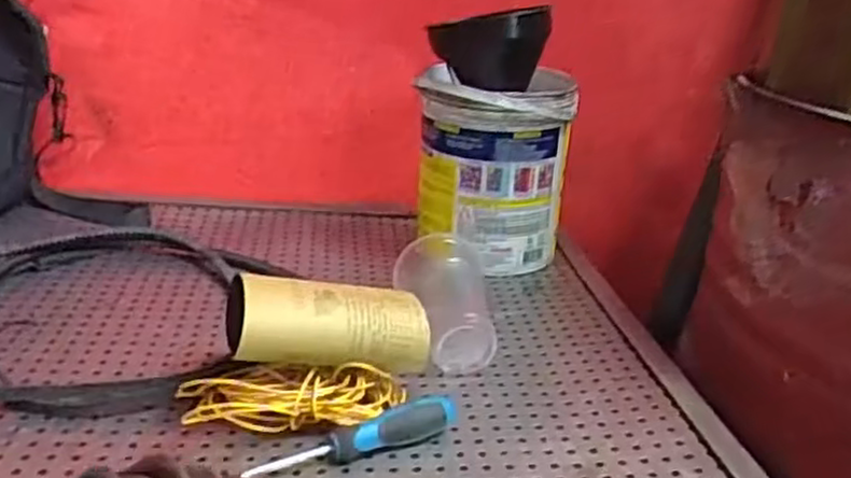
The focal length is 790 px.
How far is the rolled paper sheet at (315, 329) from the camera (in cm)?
59.2
